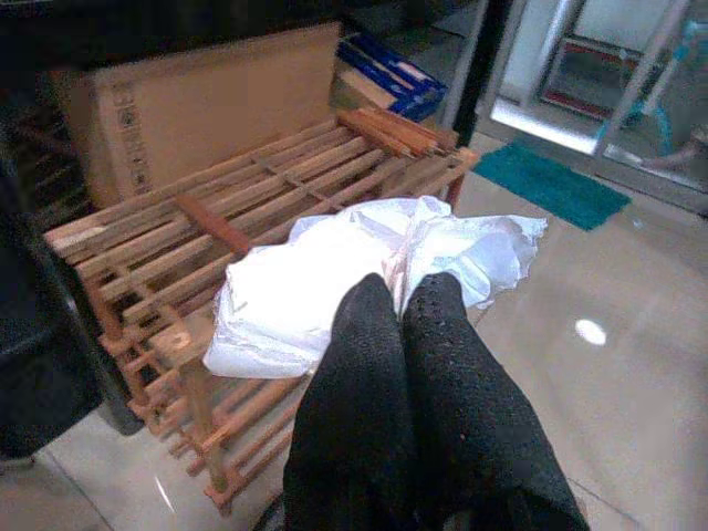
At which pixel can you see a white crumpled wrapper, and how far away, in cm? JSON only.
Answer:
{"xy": [331, 277], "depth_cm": 11.2}

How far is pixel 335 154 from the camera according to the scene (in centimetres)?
71.3

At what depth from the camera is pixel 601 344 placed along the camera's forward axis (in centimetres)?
107.0

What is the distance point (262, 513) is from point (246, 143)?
0.609 meters

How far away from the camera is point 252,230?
586mm

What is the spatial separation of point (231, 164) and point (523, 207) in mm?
1072

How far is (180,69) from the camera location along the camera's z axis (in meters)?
0.587

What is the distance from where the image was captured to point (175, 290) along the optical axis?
0.477 metres

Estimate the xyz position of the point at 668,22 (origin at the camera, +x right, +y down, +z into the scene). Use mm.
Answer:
(937, -731, 1354)

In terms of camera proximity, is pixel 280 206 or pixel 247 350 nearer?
pixel 247 350

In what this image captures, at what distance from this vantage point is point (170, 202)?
0.571m

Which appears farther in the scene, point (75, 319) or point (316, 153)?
point (316, 153)

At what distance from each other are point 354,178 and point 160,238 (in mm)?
317

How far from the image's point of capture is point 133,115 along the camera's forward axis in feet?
1.852

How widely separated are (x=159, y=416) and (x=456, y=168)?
67.0 centimetres

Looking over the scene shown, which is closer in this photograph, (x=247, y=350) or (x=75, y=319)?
(x=247, y=350)

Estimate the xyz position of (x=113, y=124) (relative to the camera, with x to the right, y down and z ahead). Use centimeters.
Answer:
(-30.1, -17.2, 54.9)

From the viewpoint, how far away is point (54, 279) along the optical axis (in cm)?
54.9
